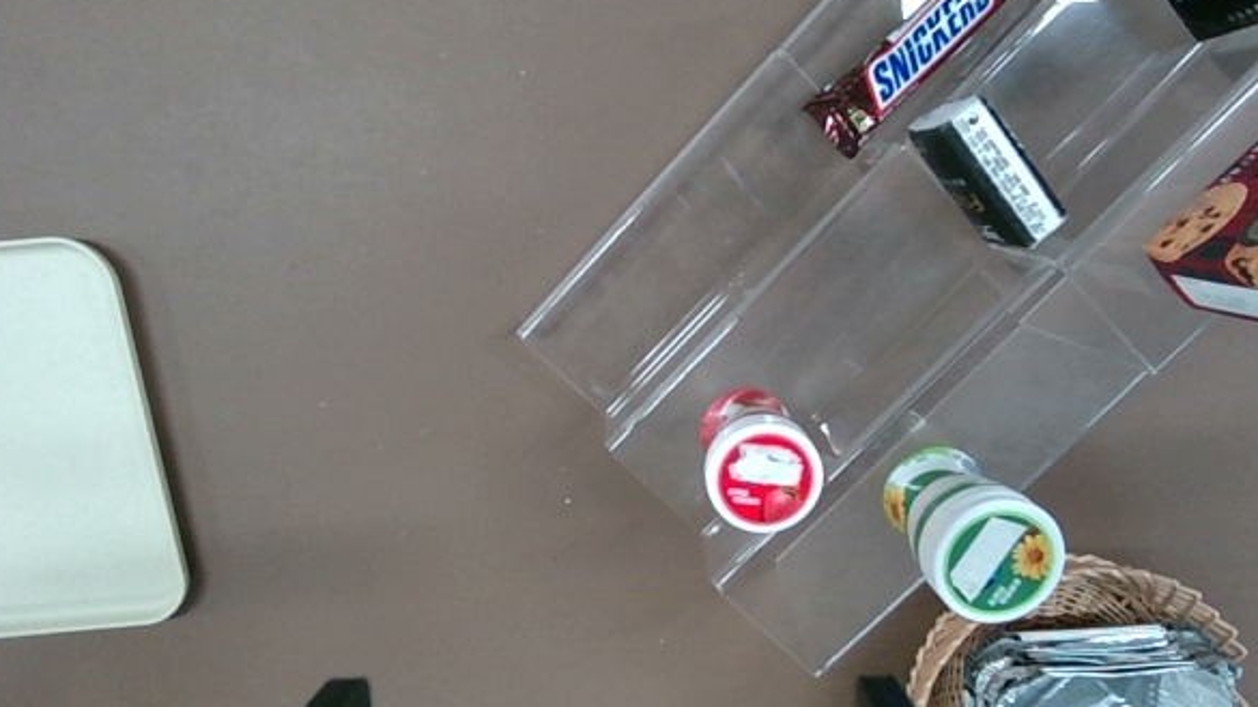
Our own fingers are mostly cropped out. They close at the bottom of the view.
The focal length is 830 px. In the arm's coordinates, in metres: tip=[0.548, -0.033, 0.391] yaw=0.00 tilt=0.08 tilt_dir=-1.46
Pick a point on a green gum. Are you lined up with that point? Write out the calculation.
Green gum: pixel (979, 540)
Where the gripper would land: (652, 351)
Gap right in the image ≈ 0.134 m
Gap up in the image ≈ -0.043 m
Image right, in the arm's axes = (cos(yaw), sin(yaw)) = (cos(0.00), sin(0.00)) = (1.000, 0.000)
Image up, in the arm's axes = (-sin(yaw), cos(yaw)) = (0.000, 1.000)
Move = gap right * image right + gap up * image up = 0.134 * (1.000, 0.000) + (-0.043) * (0.000, 1.000) = (0.134, -0.043) m
New position = tip + move = (0.548, -0.033) + (0.134, -0.043) = (0.682, -0.076) m
Distance to move = sqrt(0.134^2 + (-0.043)^2) = 0.141 m
Lined up (within 0.02 m)? 0.141 >= 0.02, so no
